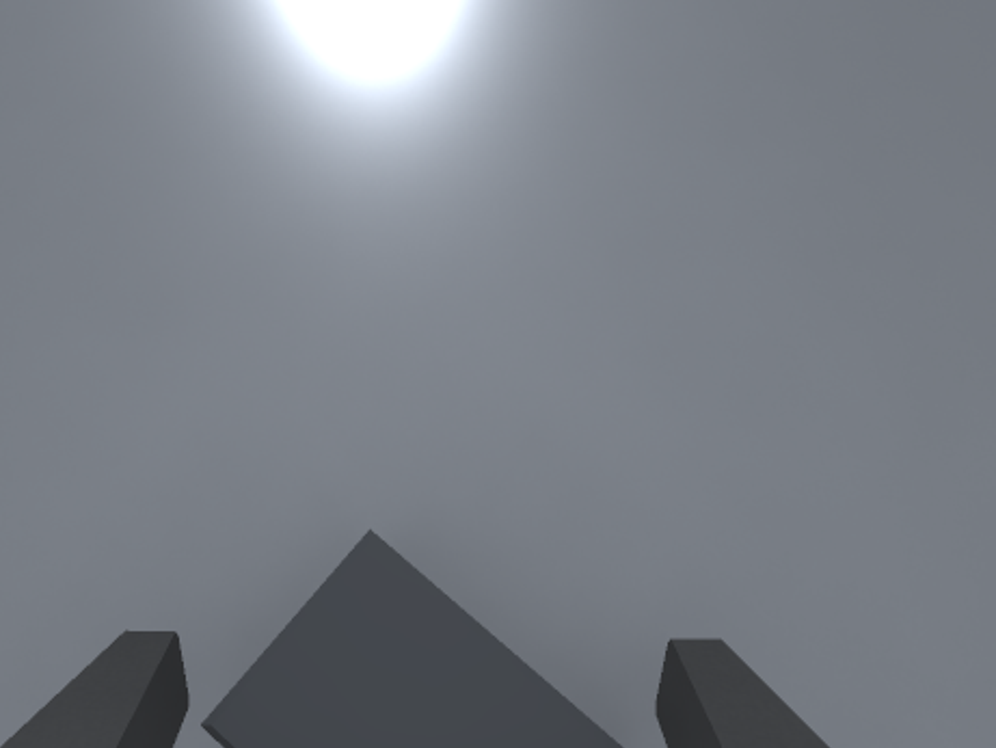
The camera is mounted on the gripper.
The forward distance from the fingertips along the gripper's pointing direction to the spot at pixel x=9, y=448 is 0.032 metres.
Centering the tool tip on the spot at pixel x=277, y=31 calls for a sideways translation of 0.031 metres left.
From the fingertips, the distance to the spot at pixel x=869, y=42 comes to 0.153 metres.
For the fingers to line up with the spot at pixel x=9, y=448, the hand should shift 0.075 metres left.
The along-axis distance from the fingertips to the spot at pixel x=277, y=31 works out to 0.085 metres.
